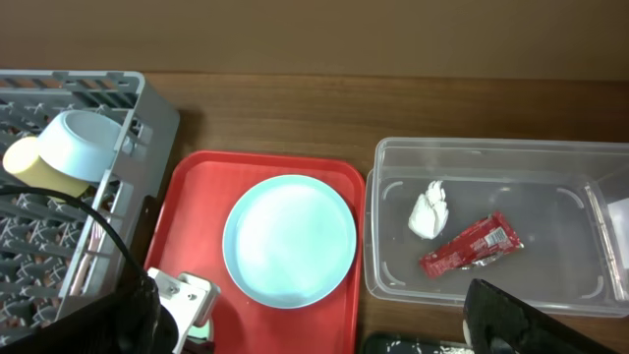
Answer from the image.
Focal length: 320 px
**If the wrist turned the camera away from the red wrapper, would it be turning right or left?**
left

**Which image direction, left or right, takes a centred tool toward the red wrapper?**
right

